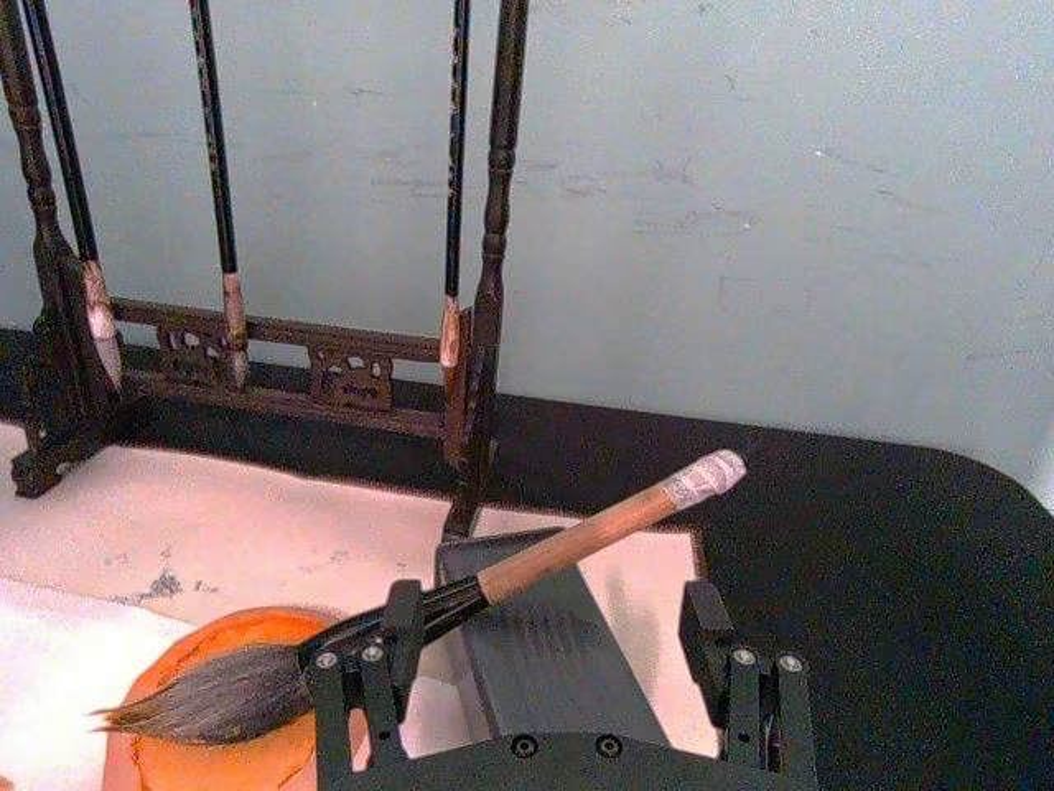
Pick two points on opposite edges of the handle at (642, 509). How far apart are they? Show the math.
True size ≈ 11.5 cm
Edge pixels: (482, 590), (741, 461)
Size in pixels = sqrt((741 - 482)^2 + (590 - 461)^2) = 289 px
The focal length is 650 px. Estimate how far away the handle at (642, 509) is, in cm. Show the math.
Depth = focal length * true size / size in pixels = 650 * 11.5 / 289 = 25.9 cm
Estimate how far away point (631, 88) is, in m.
0.427
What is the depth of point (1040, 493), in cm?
51.6
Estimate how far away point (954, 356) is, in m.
0.477
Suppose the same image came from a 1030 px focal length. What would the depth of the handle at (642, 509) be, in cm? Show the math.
Depth = focal length * true size / size in pixels = 1030 * 11.5 / 289 = 41.0 cm
